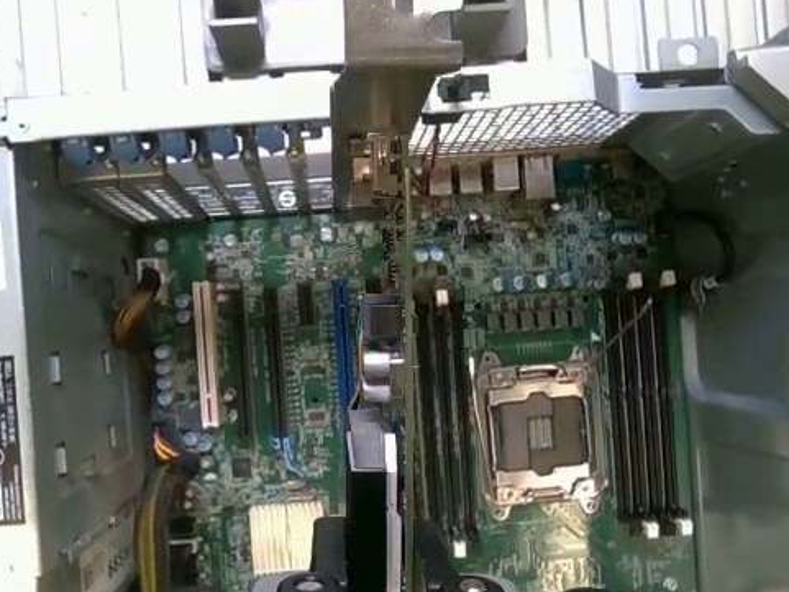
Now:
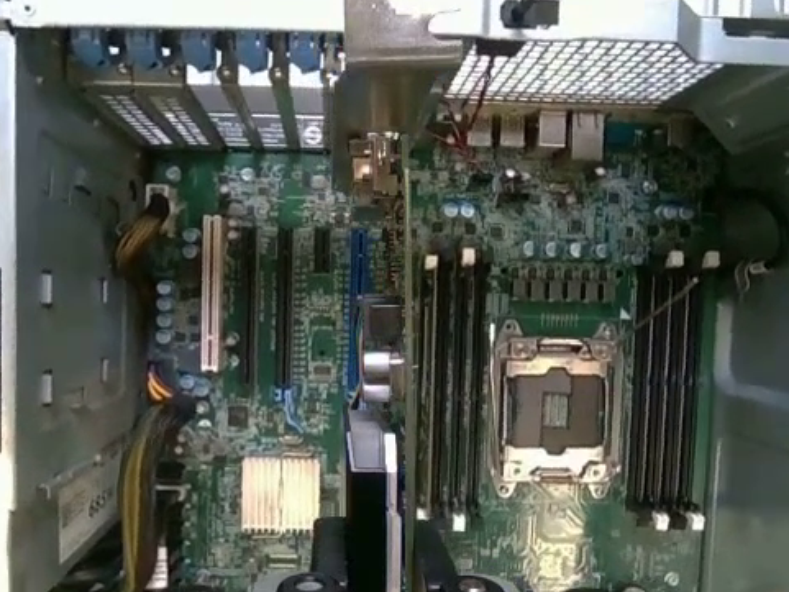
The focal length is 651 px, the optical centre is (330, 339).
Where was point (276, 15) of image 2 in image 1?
[243, 110]
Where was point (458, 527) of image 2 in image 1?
[459, 553]
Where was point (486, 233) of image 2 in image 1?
[457, 273]
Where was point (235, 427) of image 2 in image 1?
[239, 478]
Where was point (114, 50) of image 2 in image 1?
[99, 149]
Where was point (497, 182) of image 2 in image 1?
[462, 226]
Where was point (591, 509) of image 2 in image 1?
[585, 524]
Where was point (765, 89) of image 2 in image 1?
[686, 127]
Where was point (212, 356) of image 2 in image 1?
[212, 413]
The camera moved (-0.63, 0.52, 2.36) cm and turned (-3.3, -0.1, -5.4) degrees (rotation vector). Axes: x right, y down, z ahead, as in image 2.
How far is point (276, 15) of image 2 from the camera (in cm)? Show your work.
In image 1: (243, 110)
Lens distortion: small
Corrected for the turn = (243, 110) rotated by (3.3, 0.1, 5.4) degrees = (266, 60)
Disparity in y = 60 − 15 = 45 px
Pixels from centre = 60 − 339 = -279 px
Depth = (focal length × move down − pixels from centre × move ahead) / disparity = (651 × 0.52 − (-279) × 2.36) / 45 = (338.52 − (-658.44)) / 45 = 996.96 / 45 = 22.2 cm
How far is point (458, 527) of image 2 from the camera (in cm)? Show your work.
In image 1: (459, 553)
Lens distortion: small
Corrected for the turn = (459, 553) rotated by (3.3, 0.1, 5.4) degrees = (439, 523)
Disparity in x = 439 − 458 = -19 px
Pixels from centre = 439 − 330 = 109 px
Depth = (focal length × move right − pixels from centre × move ahead) / disparity = (651 × (-0.63) − 109 × 2.36) / (-19) = (-410.13 − 257.24) / (-19) = -667.37 / (-19) = 35.1 cm
